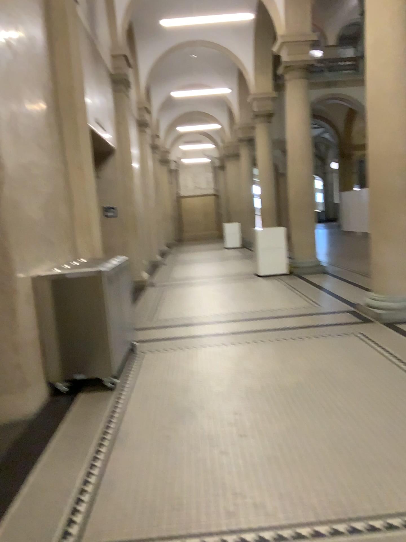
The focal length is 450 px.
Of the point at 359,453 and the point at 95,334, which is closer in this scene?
the point at 359,453

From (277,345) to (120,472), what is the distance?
8.14 feet

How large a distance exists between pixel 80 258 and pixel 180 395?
2171mm

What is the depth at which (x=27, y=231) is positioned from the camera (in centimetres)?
361

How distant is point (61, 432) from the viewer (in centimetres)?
307

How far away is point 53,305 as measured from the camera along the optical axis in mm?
3613

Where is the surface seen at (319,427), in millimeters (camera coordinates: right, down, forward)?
(723, 990, 2832)

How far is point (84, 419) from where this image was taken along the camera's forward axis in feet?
10.6

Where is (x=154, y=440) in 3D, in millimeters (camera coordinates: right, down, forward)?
(-311, 1072, 2840)

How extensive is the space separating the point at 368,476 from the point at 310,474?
282 millimetres

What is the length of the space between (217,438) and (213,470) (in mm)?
348

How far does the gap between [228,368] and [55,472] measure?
6.08 feet

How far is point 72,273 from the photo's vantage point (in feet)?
11.8

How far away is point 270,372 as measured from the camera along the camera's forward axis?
3.87m

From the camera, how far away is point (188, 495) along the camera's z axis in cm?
225

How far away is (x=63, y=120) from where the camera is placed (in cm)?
479

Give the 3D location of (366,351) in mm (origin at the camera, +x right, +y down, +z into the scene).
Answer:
(1504, 761, 4199)

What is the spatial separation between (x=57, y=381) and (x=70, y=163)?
2.41 metres

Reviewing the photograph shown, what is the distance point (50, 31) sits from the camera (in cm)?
457
